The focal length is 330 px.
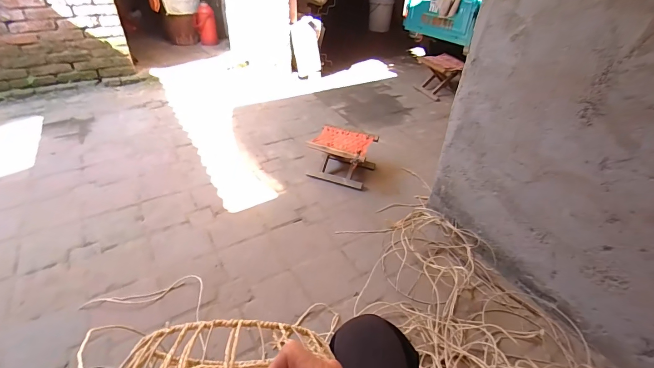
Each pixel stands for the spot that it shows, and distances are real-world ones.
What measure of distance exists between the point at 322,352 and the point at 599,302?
96.8 cm

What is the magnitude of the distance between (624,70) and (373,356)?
2.658ft

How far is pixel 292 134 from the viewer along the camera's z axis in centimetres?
198.1

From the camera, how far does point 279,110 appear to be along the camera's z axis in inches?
91.28

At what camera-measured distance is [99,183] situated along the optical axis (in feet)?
5.12

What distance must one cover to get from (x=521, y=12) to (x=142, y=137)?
185.7 cm

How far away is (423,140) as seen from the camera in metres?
2.09

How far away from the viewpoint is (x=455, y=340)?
99.6 cm

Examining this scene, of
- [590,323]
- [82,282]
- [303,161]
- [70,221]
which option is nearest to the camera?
[590,323]

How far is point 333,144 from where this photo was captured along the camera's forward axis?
5.106ft

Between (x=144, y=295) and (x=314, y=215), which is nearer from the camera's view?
(x=144, y=295)

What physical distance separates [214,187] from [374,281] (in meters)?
0.87

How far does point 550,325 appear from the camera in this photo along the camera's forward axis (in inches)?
42.97

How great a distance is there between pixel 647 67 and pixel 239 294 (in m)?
1.21

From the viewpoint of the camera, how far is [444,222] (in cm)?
132.8

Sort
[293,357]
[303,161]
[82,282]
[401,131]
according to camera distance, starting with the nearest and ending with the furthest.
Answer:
1. [293,357]
2. [82,282]
3. [303,161]
4. [401,131]

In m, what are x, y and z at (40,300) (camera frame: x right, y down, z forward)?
(-0.926, 0.377, 1.083)

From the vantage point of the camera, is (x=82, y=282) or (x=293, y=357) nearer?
(x=293, y=357)

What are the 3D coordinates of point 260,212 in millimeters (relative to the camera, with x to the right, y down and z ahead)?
(-285, 122, 1441)

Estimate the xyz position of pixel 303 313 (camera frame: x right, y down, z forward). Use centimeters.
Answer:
(-7.3, 40.4, 104.7)

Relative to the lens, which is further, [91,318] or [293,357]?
[91,318]

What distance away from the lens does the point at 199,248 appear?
1249 mm

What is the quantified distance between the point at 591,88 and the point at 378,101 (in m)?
1.75
